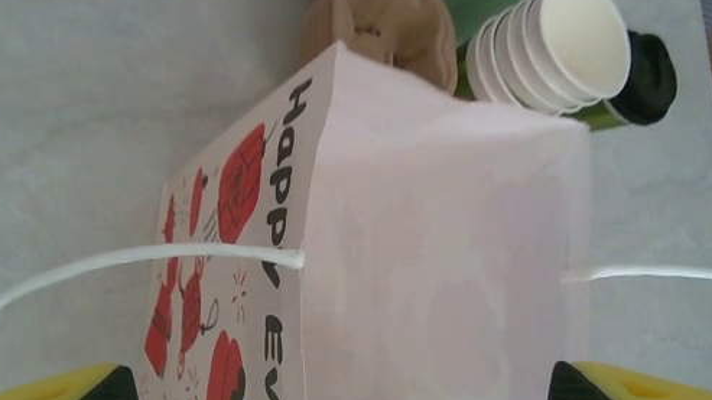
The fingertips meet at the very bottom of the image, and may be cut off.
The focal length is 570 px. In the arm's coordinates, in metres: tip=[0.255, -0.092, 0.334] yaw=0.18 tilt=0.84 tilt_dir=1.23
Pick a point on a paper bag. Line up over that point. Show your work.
Paper bag: at (441, 308)
Spot straight below the gripper: (100, 339)
Gap right in the image ≈ 0.140 m
Gap up in the image ≈ 0.017 m
Image right, in the arm's axes = (cos(yaw), sin(yaw)) = (cos(0.18), sin(0.18)) = (0.984, 0.179)
Image up, in the arm's axes = (-sin(yaw), cos(yaw)) = (-0.179, 0.984)
Move = gap right × image right + gap up × image up = 0.140 × (0.984, 0.179) + 0.017 × (-0.179, 0.984) = (0.135, 0.042) m
Target = tip + move = (0.255, -0.092) + (0.135, 0.042) = (0.390, -0.050) m
Length of the move = √(0.135² + 0.042²) = 0.141 m
Already lined up (within 0.02 m)? 0.141 ≥ 0.02, so no
